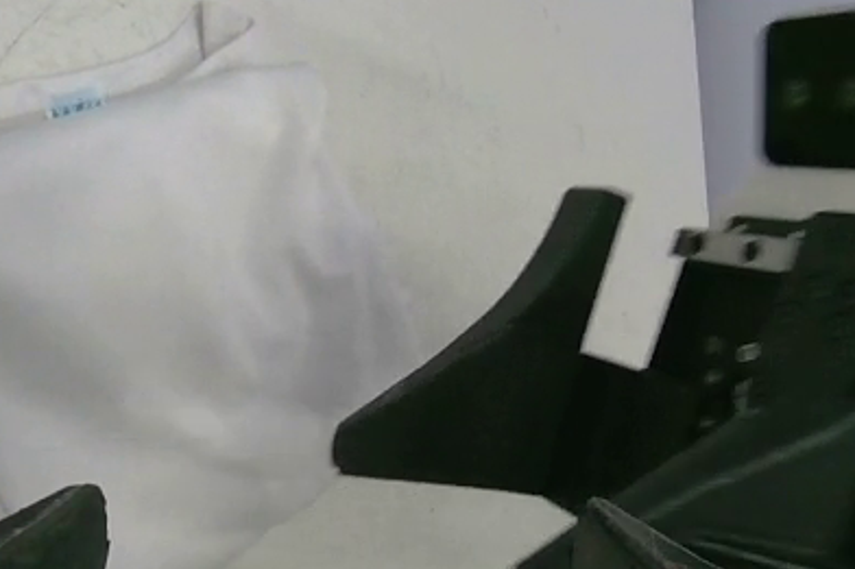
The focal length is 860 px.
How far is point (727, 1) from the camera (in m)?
0.85
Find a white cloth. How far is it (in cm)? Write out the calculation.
Location: (129, 284)
Edge pixels: (47, 78), (228, 560)
Size in the image = sqrt((228 - 47)^2 + (560 - 78)^2) = 515 px
True size: about 20.6 cm
Distance from the camera = focal length * true size / size in the image = 860 * 20.6 / 515 = 34.4 cm
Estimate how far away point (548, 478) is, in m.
0.28
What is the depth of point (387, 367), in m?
0.46
